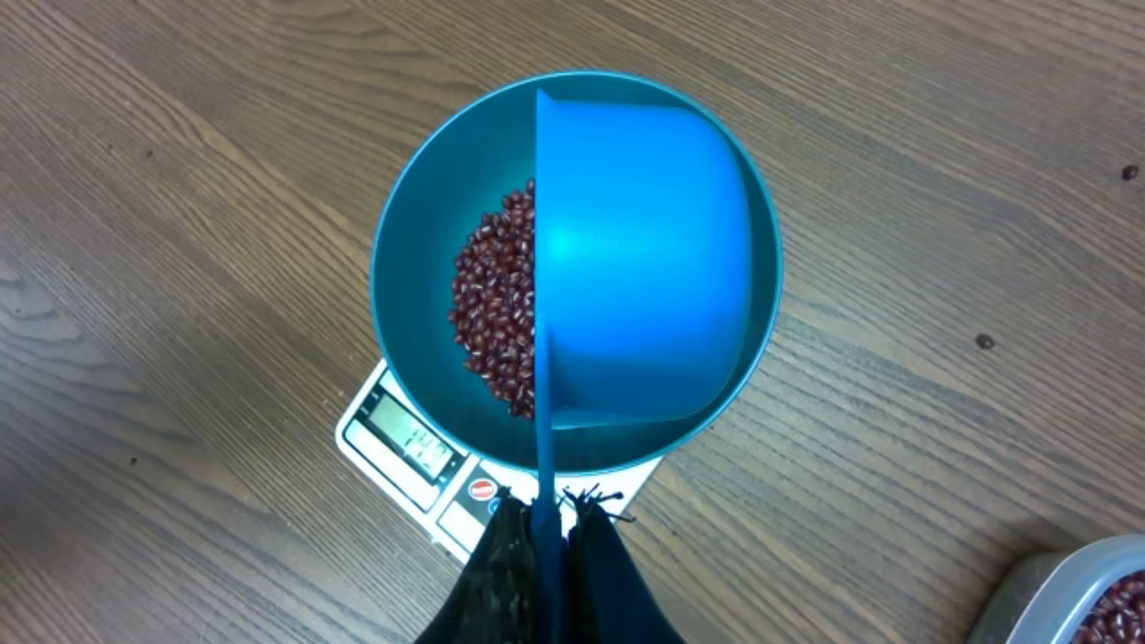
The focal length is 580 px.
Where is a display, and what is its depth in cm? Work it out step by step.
Position in the image: (390, 419)
Endpoints: (379, 403), (442, 466)
Span in pixels = √((442 − 379)² + (466 − 403)²) = 89 px
Actual span ≈ 5.1 cm
Distance from the camera = focal length × actual span ÷ span in pixels = 580 × 5.1 ÷ 89 = 33.2 cm
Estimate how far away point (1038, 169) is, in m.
0.309
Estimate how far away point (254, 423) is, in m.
0.353
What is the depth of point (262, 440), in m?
0.350
